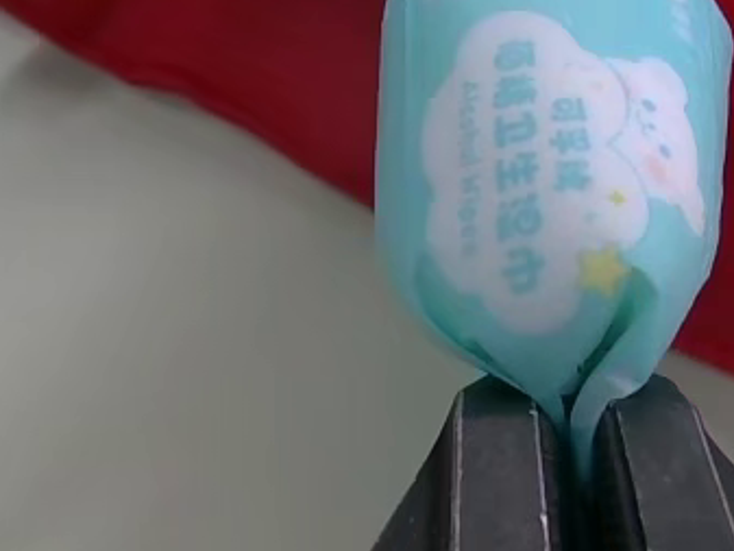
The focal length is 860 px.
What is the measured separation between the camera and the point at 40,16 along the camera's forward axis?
17.0 centimetres

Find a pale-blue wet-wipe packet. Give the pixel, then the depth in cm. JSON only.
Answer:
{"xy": [549, 179], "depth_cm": 7.8}

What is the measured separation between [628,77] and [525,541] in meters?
0.049

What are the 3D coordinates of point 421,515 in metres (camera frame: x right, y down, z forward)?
(0.004, 0.019, 0.066)

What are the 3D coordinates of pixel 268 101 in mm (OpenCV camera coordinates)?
(-17, -30, 152)

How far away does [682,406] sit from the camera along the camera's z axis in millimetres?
74

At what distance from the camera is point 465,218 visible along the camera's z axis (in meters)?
0.080

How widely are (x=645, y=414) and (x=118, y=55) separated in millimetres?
127

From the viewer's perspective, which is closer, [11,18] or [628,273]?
[628,273]

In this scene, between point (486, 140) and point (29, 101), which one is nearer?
point (486, 140)

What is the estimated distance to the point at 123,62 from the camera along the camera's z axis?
164mm

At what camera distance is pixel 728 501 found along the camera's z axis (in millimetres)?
63

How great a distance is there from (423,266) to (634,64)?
0.031m

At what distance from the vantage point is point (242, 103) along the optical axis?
154 millimetres

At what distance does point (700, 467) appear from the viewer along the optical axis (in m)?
0.066

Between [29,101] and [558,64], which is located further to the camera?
[29,101]

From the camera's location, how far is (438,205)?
8.2 centimetres
